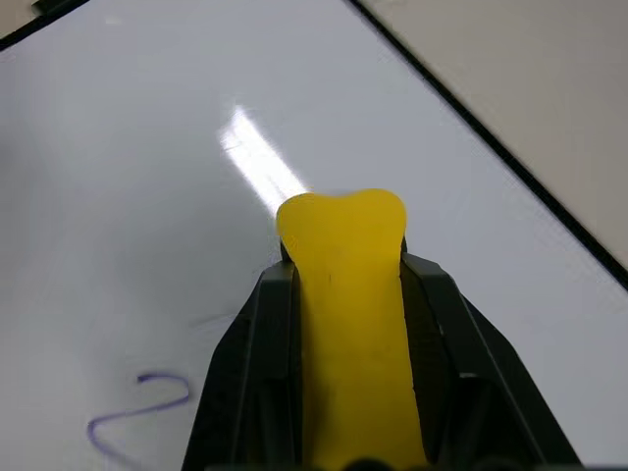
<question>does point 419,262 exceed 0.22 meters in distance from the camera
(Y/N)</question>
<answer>N.</answer>
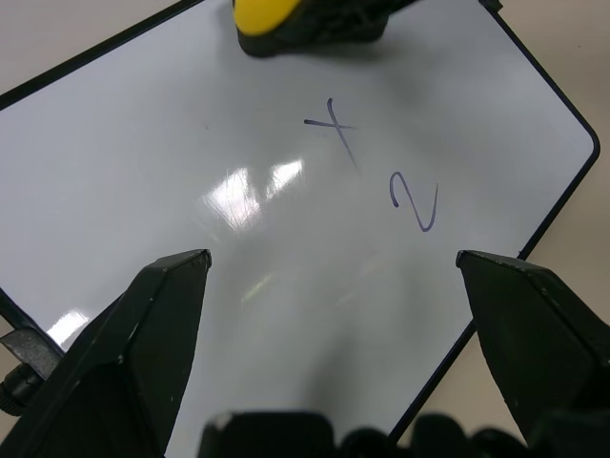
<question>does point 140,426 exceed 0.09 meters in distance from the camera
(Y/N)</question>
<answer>N.</answer>
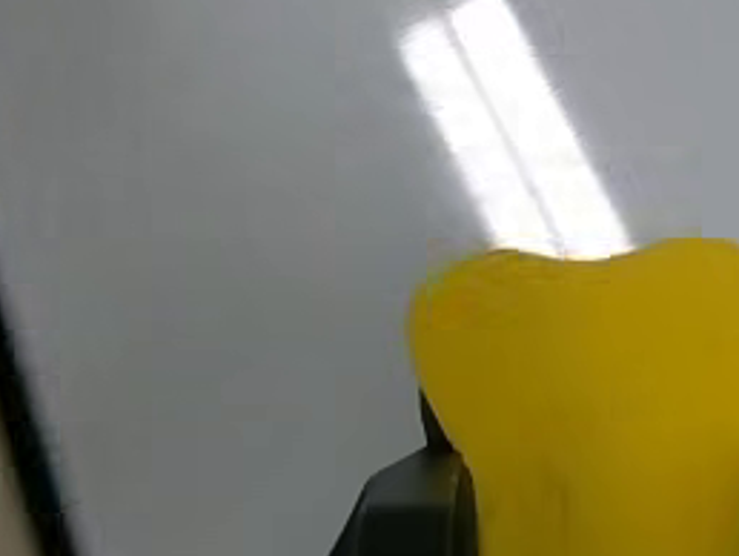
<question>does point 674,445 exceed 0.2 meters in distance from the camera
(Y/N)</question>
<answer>N.</answer>
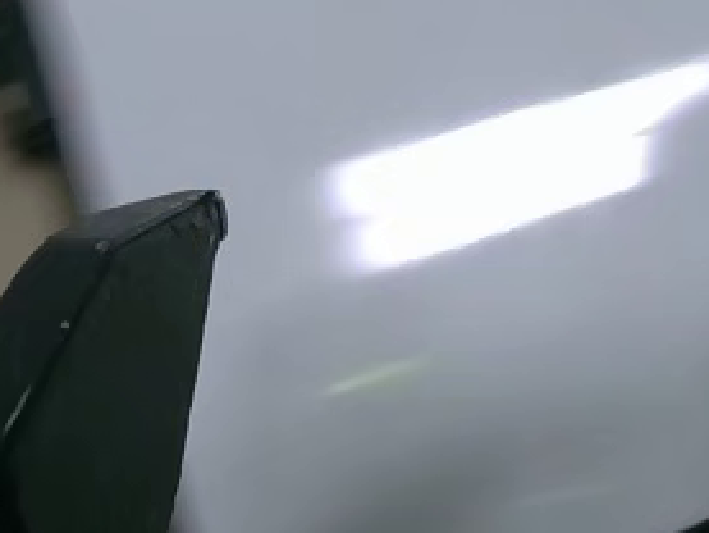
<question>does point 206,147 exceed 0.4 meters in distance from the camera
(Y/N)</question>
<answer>N.</answer>
